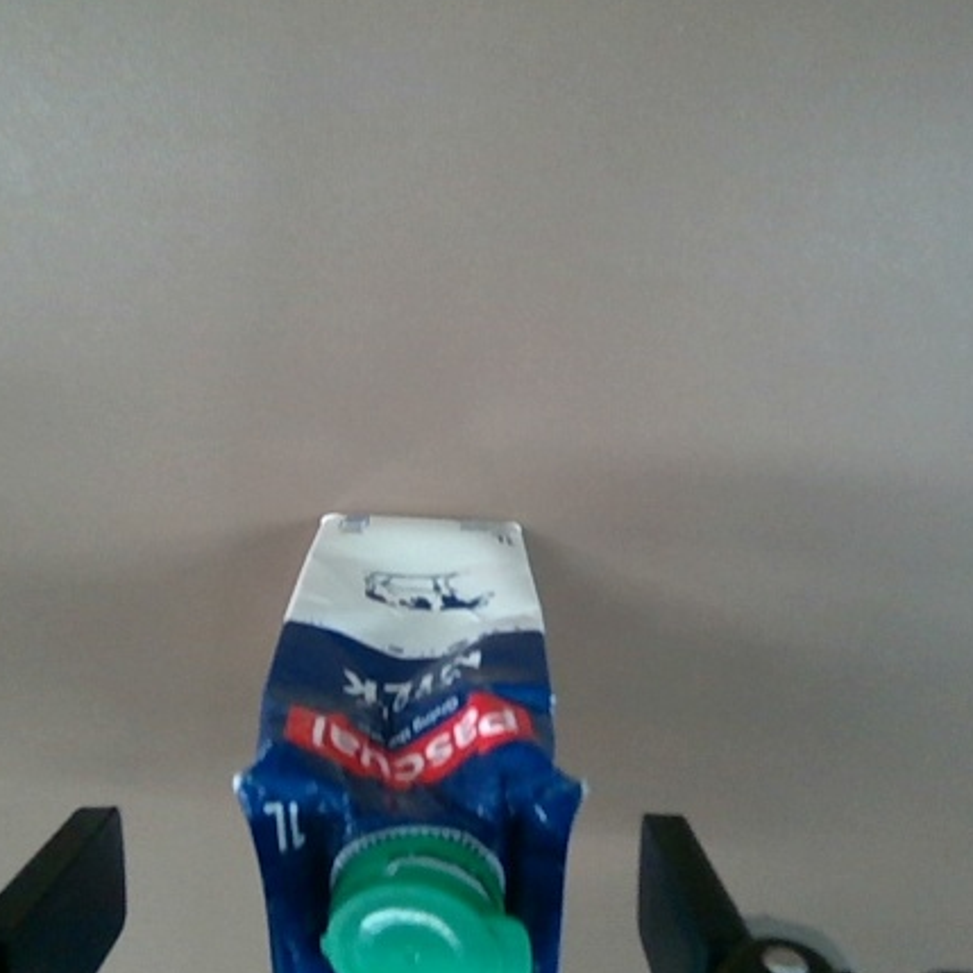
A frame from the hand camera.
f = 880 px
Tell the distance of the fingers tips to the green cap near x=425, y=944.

The gap is 0.023 m.

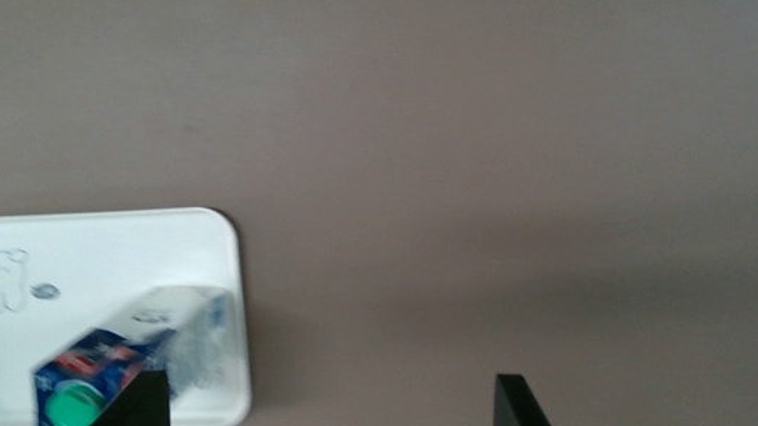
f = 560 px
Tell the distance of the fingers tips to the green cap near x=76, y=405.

The gap is 0.268 m.

